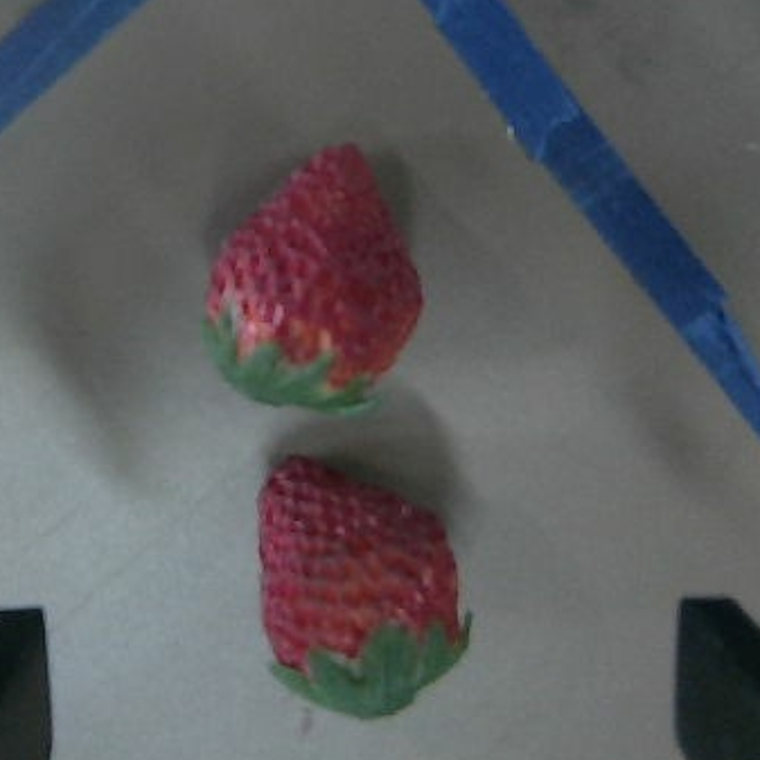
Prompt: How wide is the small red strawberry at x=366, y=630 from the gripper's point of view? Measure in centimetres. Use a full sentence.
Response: The width of the small red strawberry at x=366, y=630 is 2.9cm.

